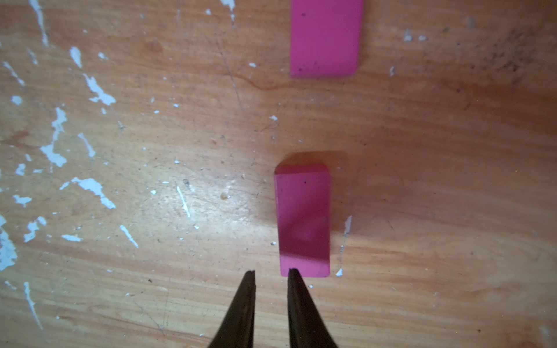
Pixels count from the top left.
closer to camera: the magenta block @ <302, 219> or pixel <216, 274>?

The magenta block @ <302, 219>.

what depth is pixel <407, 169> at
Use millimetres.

I'd say 108 millimetres.

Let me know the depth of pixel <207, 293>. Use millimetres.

I'd estimate 144 millimetres.

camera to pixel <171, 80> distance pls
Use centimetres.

10.7 centimetres, roughly.

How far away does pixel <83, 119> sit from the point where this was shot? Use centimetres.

I'd say 11.7 centimetres.

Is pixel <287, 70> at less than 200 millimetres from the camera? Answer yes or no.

yes

